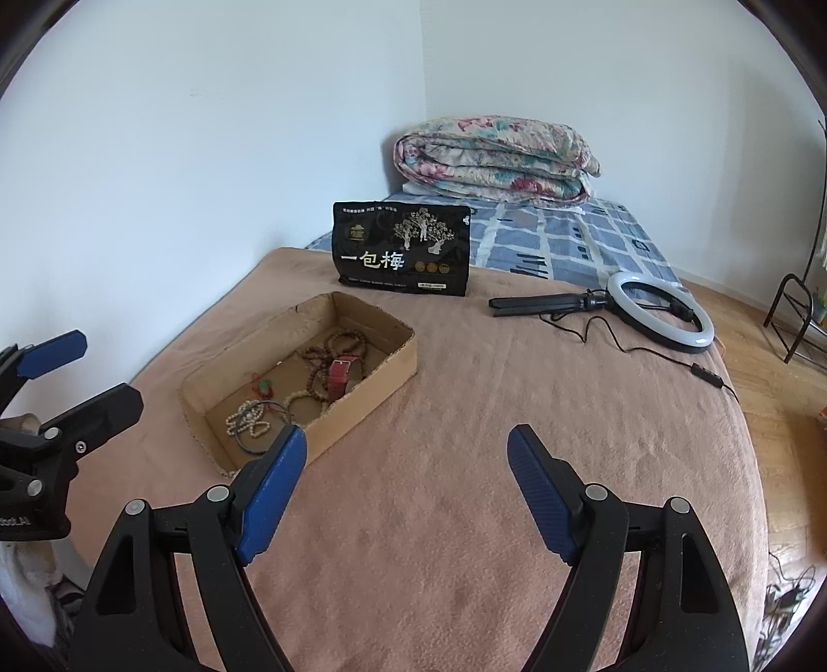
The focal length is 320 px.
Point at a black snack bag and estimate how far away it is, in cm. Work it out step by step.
Pixel: (403, 251)
Edges: (398, 291), (403, 202)
Size in pixels = sqrt((403 - 398)^2 + (291 - 202)^2) = 89 px
True size ≈ 15.0 cm
Depth = focal length * true size / size in pixels = 320 * 15.0 / 89 = 53.9 cm
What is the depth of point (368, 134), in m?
0.922
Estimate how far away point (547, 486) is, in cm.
7.8
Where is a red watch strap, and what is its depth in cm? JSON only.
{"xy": [339, 380], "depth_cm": 31.3}
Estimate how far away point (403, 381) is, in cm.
38.0
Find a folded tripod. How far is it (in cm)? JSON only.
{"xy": [545, 305], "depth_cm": 47.3}
